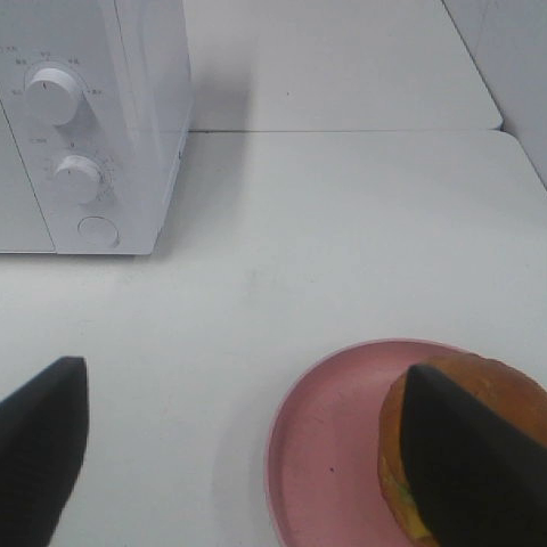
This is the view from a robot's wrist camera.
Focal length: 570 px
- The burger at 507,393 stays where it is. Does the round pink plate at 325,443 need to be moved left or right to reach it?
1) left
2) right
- 2) right
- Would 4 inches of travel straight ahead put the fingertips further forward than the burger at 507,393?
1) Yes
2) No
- 2) No
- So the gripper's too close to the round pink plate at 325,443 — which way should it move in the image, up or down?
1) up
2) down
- 1) up
